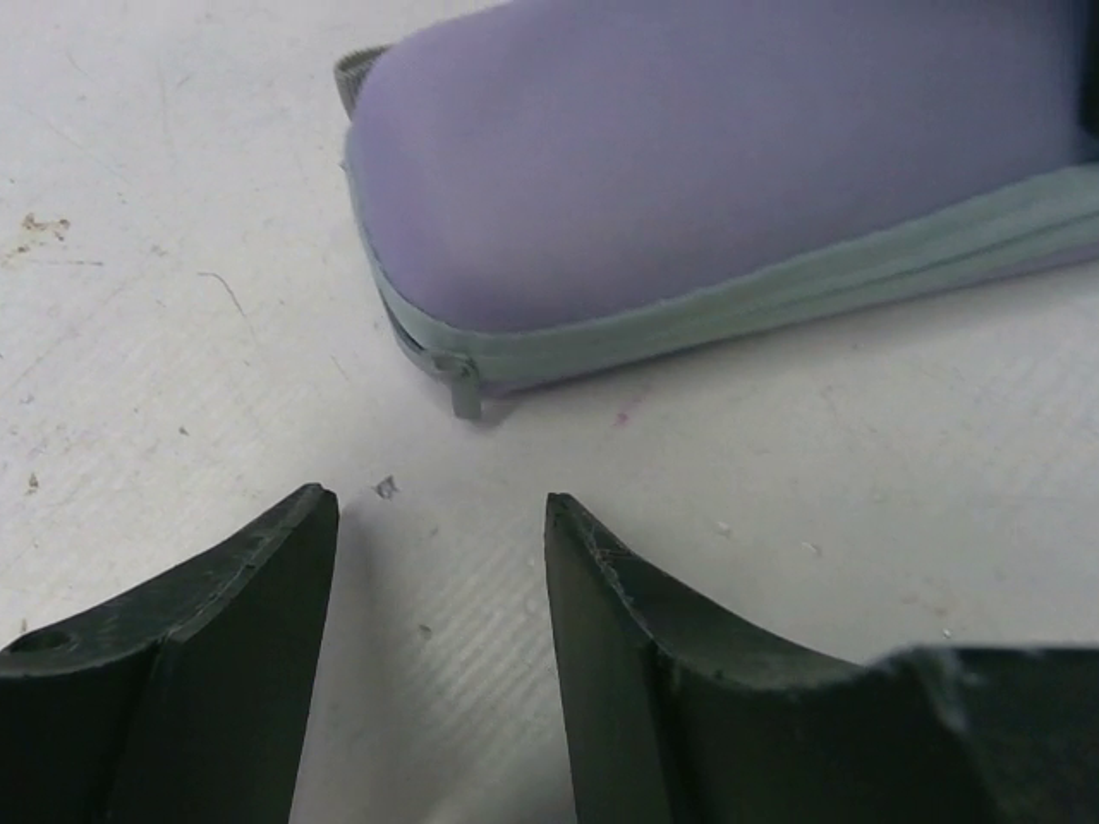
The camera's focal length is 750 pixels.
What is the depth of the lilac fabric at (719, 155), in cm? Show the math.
True size ~ 12.6 cm
Edge pixels: (353, 173), (1085, 139)
Size in pixels = sqrt((1085 - 353)**2 + (173 - 139)**2) = 733 px
Depth = focal length * true size / size in pixels = 750 * 12.6 / 733 = 12.9 cm
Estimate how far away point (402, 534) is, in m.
0.158
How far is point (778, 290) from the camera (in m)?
0.138
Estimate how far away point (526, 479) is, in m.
0.158
